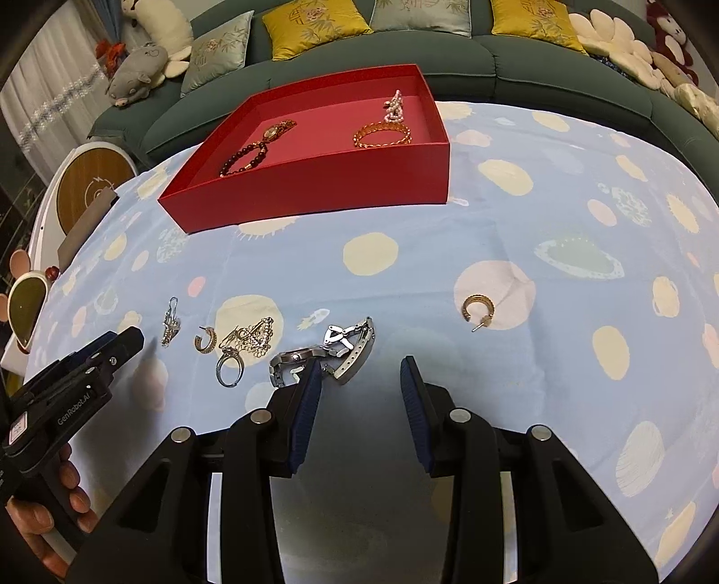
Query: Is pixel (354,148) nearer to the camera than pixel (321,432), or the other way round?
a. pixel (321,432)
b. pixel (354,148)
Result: a
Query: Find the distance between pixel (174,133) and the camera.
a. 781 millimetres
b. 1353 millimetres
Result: a
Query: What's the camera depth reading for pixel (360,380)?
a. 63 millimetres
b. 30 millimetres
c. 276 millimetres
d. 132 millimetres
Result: d
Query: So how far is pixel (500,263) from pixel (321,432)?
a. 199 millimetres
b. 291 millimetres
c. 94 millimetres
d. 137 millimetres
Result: d
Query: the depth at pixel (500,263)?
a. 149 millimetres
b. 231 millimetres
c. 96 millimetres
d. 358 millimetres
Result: a
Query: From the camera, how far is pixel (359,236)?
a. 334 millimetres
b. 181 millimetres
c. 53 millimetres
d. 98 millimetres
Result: b
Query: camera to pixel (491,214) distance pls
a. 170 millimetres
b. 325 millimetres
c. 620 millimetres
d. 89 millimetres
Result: a
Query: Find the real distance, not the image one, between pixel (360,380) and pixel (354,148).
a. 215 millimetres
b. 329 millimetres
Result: a
